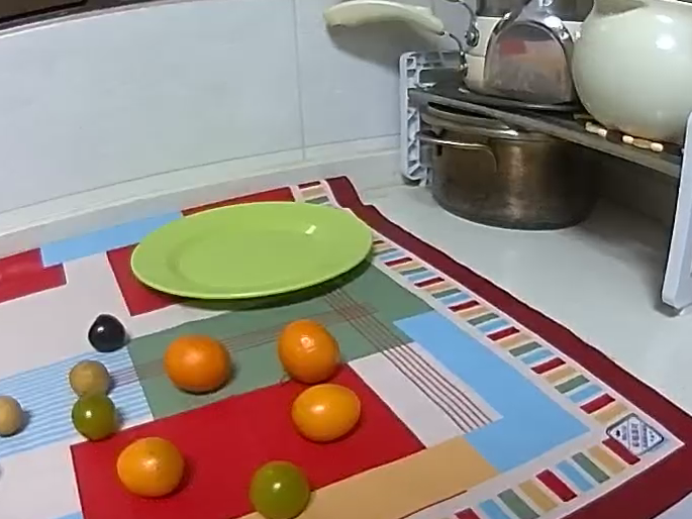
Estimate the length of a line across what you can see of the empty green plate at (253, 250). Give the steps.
Real size ≈ 21.9 cm
Edge pixels: (130, 263), (372, 243)
Size in pixels = √((372 − 130)² + (263 − 243)²) = 243 px
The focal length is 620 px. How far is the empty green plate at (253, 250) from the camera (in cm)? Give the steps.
Distance = focal length × real size ÷ size in pixels = 620 × 21.9 ÷ 243 = 55.9 cm
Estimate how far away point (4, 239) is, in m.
0.599
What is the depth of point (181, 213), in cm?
65.8
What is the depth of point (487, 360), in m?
0.412
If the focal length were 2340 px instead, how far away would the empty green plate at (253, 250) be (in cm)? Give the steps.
Distance = focal length × real size ÷ size in pixels = 2340 × 21.9 ÷ 243 = 210.9 cm
